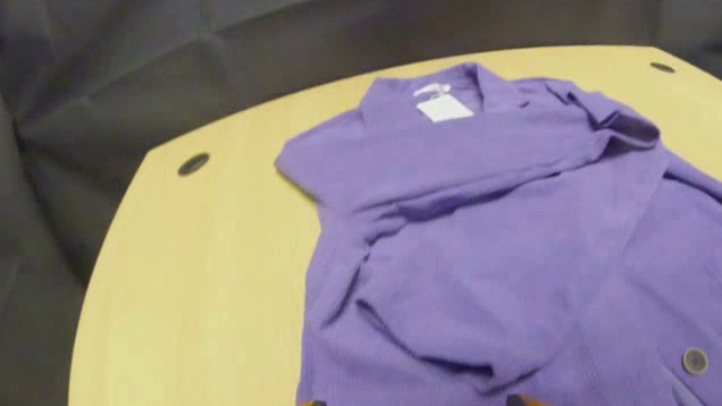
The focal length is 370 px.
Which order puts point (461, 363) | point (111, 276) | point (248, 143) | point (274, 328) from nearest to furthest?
point (461, 363) < point (274, 328) < point (111, 276) < point (248, 143)

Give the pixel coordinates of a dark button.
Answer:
[694, 362]

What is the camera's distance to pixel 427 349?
0.19 metres

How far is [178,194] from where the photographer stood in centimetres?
49.4

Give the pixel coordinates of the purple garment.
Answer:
[520,292]

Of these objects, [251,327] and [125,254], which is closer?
[251,327]

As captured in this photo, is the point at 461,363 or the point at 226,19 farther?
the point at 226,19

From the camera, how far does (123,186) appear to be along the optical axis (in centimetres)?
77.6

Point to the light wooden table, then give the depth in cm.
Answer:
[191,292], 31.2 cm

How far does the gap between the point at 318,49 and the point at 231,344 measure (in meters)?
0.59

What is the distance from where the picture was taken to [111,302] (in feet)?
1.13

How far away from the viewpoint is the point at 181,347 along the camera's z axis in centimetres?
26.0

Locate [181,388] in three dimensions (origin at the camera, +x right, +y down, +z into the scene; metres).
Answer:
(-0.150, 0.155, 0.225)

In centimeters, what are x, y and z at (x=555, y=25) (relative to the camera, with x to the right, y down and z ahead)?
(37.0, -43.9, 58.8)

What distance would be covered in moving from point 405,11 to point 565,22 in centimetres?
33.2

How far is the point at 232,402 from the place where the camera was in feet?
0.69

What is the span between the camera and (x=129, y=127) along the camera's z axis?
2.228ft

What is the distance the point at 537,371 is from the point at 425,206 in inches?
6.55

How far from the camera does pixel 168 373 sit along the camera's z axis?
24.0 cm

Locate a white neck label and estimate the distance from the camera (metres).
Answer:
(446,107), 0.444 metres
